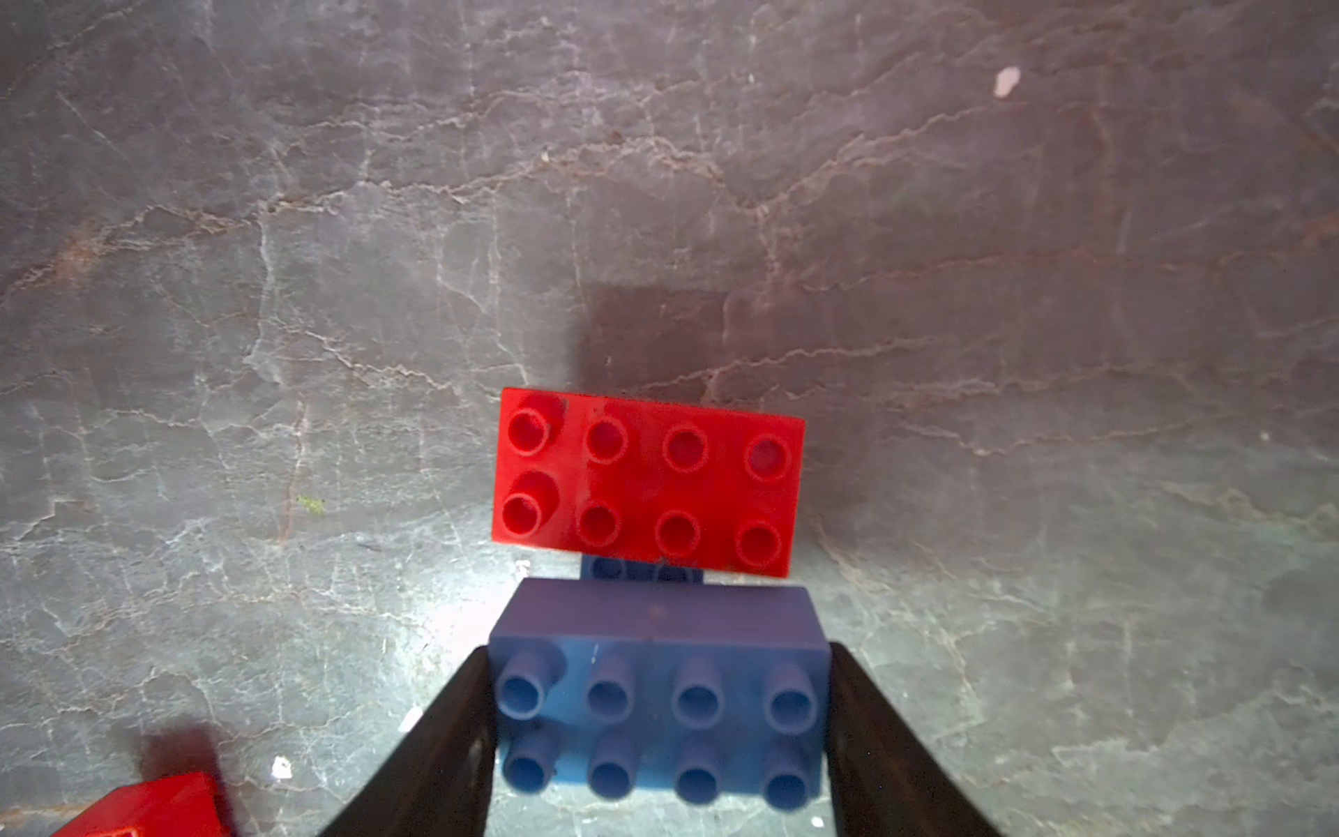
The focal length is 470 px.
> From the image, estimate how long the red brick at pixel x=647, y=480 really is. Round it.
0.06 m
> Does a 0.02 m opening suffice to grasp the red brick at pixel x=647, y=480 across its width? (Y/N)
N
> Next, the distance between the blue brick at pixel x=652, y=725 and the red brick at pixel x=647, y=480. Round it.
0.04 m
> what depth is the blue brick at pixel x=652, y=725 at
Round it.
0.09 m
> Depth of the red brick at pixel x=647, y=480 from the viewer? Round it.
0.10 m
